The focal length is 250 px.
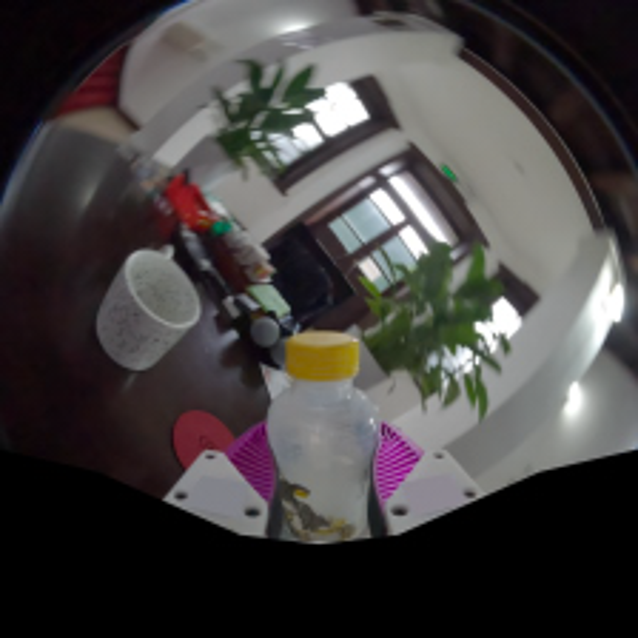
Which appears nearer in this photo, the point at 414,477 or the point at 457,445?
the point at 414,477

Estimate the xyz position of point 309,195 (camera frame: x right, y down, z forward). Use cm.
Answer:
(-12.4, -146.7, 272.4)

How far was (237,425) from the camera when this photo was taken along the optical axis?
20.5cm

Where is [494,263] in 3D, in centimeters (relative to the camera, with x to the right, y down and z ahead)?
(220.3, -69.0, 252.1)

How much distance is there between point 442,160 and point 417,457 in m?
3.42

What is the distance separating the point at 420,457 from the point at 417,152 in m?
3.28

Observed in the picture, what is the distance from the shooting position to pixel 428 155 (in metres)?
2.40

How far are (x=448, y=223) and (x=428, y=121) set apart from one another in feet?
4.70

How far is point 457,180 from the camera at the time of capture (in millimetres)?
2384

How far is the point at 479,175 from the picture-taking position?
2008 mm

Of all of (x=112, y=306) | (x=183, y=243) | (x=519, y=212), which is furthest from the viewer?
(x=519, y=212)

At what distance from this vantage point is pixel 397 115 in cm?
228.6

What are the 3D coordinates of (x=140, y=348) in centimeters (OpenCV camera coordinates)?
(-10.8, 1.9, 12.2)

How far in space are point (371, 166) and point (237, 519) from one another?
3193mm

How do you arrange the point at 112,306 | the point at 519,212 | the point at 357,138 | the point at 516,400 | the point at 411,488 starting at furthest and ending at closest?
the point at 357,138, the point at 519,212, the point at 516,400, the point at 112,306, the point at 411,488

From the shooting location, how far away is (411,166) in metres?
2.71

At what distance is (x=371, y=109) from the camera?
7.202ft

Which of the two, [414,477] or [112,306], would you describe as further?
[112,306]

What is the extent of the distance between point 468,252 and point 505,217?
70.8 cm

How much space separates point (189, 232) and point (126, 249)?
15.0 cm

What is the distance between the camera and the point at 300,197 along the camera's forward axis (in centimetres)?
274.3

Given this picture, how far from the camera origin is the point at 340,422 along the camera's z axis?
98 millimetres

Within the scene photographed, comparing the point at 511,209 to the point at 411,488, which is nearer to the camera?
the point at 411,488
